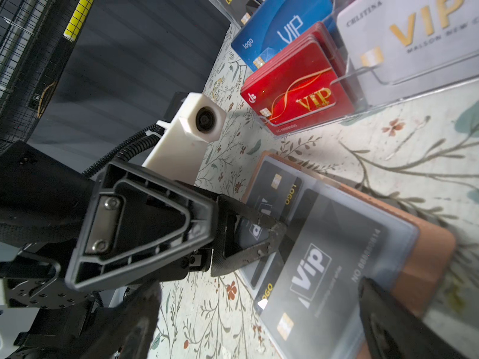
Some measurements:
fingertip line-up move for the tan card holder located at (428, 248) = Right: 2.9 in and up: 0.9 in
